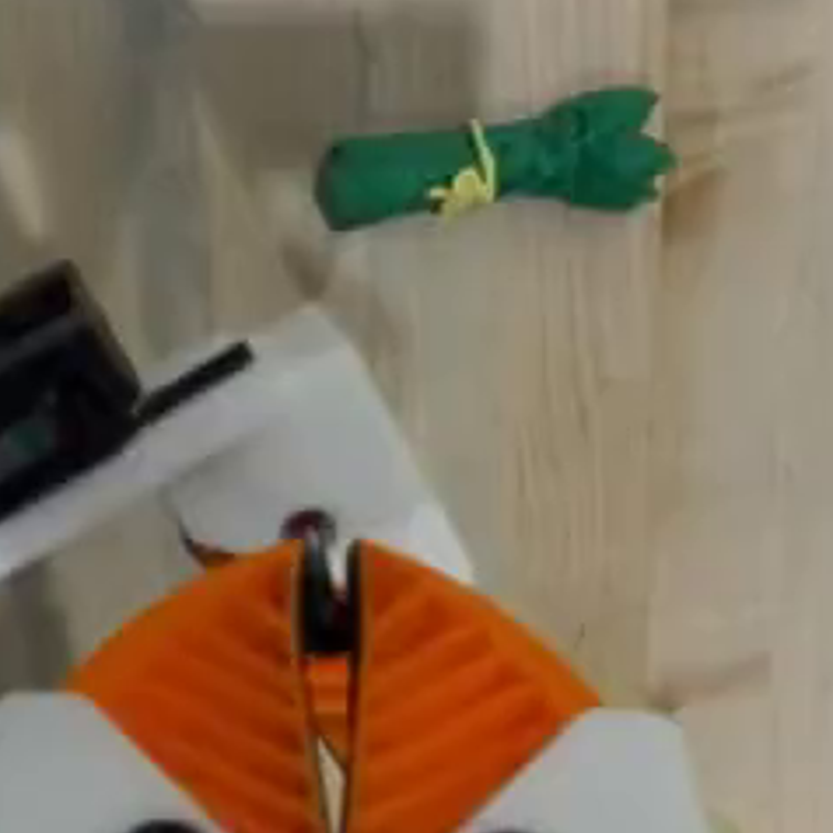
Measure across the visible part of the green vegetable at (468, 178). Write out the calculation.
Actual span ≈ 10.0 cm
Endpoints: (315, 208), (662, 142)
Apparent span = √((662 - 315)² + (208 - 142)²) = 353 px
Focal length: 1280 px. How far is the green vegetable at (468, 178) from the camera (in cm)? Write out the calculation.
Depth = focal length · actual span / apparent span = 1280 · 10.0 / 353 = 36.3 cm
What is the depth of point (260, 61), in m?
0.36
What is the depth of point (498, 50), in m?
0.37
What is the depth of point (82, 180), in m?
0.36
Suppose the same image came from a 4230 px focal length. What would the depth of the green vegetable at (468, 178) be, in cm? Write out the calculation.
Depth = focal length · actual span / apparent span = 4230 · 10.0 / 353 = 119.8 cm
